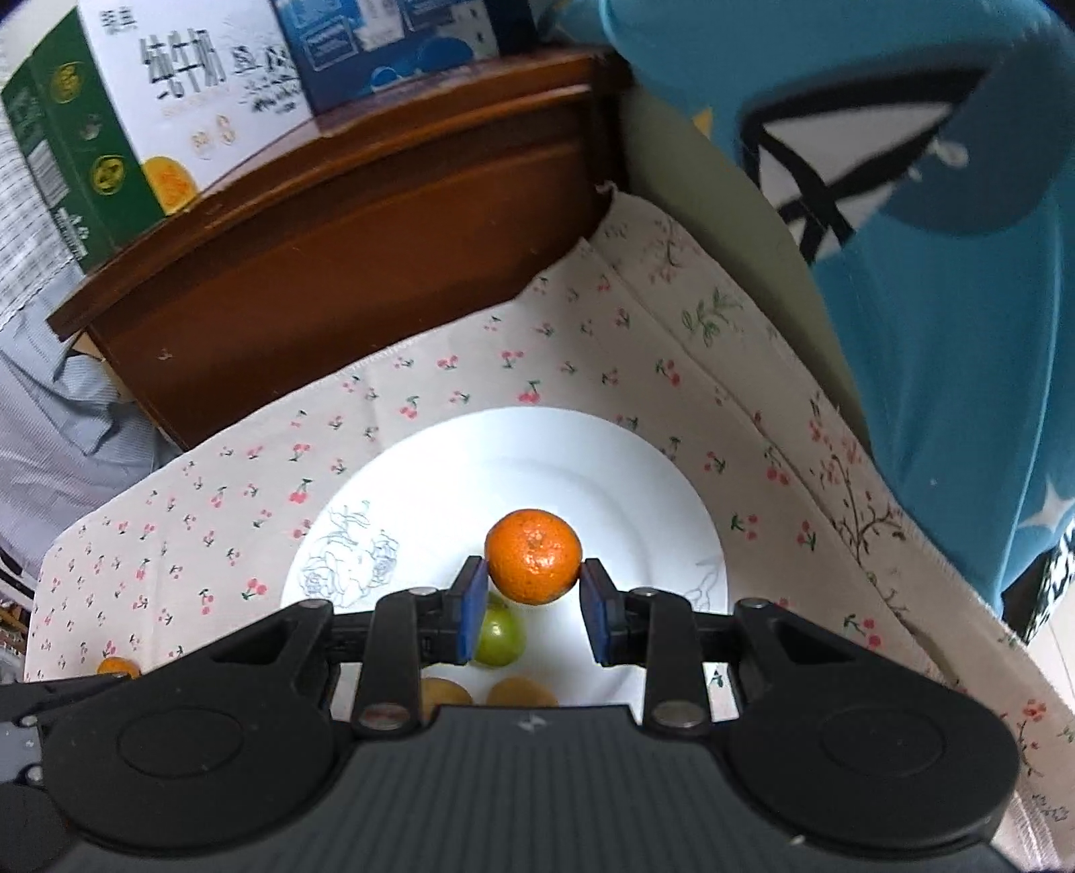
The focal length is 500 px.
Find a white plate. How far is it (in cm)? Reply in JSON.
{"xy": [420, 508], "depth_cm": 25.5}
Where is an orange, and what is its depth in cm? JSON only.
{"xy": [531, 550], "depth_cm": 14.2}
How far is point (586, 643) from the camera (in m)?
0.192
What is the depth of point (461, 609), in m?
0.102
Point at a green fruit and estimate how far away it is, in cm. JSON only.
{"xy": [502, 640], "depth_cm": 18.1}
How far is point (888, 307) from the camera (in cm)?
10.6
